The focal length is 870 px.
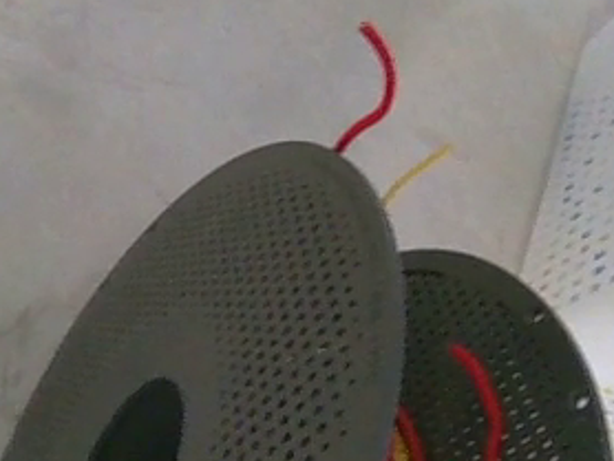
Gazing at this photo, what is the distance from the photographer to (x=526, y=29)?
1.989 ft

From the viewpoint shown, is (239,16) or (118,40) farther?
(239,16)

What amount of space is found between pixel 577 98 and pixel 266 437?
471 mm

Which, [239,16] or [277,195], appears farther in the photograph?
[239,16]

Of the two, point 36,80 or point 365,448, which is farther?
point 36,80

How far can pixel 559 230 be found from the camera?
498 millimetres

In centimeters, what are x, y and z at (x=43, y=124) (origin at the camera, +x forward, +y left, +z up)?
(35.2, 10.9, 4.4)

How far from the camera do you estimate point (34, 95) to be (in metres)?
0.35

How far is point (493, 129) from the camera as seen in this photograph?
0.55 metres

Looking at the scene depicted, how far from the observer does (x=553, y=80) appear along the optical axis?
609 millimetres

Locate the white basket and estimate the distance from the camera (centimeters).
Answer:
(612,261), 42.7 centimeters

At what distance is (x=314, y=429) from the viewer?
0.17 m

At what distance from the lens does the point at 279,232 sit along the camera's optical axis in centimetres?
21.5

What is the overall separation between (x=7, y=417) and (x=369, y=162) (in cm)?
24.2

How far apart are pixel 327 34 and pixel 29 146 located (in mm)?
196

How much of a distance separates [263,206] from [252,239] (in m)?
0.01

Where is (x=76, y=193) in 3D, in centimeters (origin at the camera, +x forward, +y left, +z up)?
(35.2, 9.6, 1.6)

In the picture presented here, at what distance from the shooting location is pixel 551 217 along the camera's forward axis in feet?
1.70
